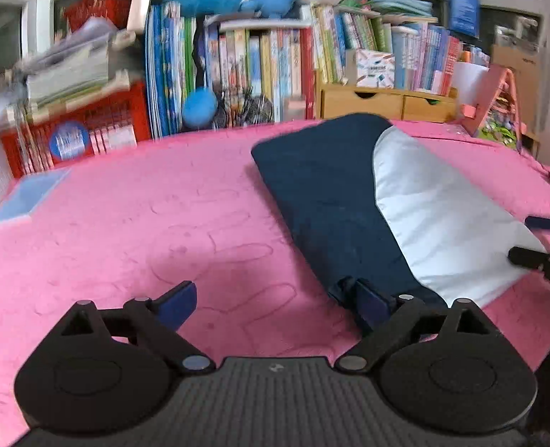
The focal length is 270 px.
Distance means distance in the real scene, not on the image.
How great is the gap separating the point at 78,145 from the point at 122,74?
17.5 centimetres

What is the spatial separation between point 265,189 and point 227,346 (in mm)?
201

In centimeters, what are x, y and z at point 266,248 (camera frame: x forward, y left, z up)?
(22.9, 0.8, -2.2)

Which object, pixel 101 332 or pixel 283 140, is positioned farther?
pixel 283 140

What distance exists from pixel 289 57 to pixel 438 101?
0.453 m

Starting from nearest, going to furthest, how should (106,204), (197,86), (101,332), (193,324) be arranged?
(101,332)
(193,324)
(106,204)
(197,86)

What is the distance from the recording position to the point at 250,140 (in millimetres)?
456

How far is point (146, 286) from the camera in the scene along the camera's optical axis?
0.193 meters

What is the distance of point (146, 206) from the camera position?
11.44 inches

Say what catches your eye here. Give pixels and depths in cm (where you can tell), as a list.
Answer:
- blue booklet [23, 200]
- pink blanket [133, 221]: 26.7 cm
- pink toy house [493, 97]

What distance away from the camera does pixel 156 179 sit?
34.8cm

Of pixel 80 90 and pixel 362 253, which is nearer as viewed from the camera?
pixel 362 253

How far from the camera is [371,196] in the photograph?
222 millimetres

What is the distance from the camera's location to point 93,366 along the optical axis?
47 millimetres

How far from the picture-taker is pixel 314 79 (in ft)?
1.702

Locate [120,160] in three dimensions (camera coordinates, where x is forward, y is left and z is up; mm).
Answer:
(420, 282, 114)

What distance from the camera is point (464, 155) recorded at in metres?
0.432

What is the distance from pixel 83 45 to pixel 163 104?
211 millimetres
